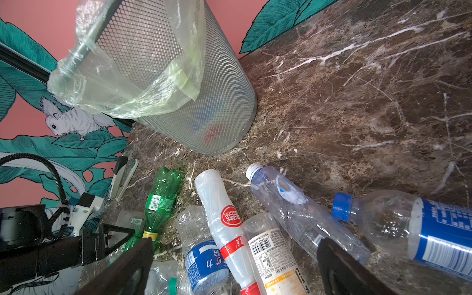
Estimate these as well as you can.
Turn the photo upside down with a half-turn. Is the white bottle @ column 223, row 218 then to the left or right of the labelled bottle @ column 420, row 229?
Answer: Right.
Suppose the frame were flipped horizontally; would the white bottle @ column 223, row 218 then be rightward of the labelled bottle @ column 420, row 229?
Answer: Yes.
